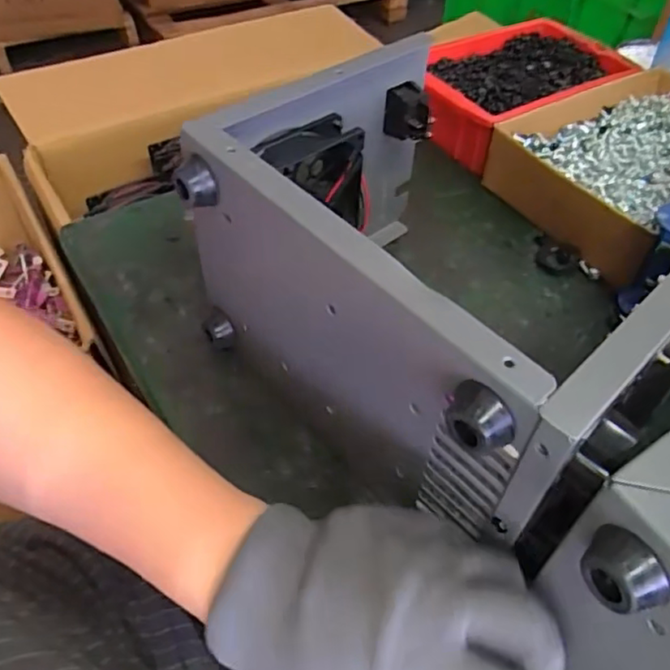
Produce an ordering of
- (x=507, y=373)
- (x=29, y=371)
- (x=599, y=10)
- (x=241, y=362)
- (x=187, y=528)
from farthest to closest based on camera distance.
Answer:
1. (x=599, y=10)
2. (x=241, y=362)
3. (x=29, y=371)
4. (x=187, y=528)
5. (x=507, y=373)

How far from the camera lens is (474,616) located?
220 millimetres

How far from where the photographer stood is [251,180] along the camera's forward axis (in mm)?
276

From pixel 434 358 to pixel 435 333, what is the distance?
11mm

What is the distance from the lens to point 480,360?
21.6cm

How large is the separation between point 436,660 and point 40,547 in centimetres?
31.9

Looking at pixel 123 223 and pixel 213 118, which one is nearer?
pixel 213 118

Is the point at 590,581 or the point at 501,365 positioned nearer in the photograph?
the point at 590,581

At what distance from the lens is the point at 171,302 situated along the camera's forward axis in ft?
1.40

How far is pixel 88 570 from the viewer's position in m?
0.42

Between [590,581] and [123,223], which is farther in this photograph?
[123,223]

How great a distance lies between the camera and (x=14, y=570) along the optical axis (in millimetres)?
413

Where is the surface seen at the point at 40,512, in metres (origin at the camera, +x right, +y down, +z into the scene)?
(-0.133, 0.080, 0.288)

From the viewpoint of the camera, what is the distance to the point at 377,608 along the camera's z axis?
0.23 meters

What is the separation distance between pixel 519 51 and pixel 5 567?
0.61 metres

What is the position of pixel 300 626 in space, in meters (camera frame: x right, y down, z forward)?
(-0.013, 0.108, 0.234)

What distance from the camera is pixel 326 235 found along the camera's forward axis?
251 millimetres

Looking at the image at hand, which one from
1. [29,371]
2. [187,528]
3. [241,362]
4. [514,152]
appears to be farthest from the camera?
[514,152]

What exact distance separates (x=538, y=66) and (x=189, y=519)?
0.53 m

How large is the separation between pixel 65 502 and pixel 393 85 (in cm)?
30.0

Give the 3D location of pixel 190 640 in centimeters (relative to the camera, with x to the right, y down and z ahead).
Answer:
(-9.6, 20.2, 42.0)

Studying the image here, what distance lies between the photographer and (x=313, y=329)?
302 mm

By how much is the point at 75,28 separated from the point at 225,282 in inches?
84.59
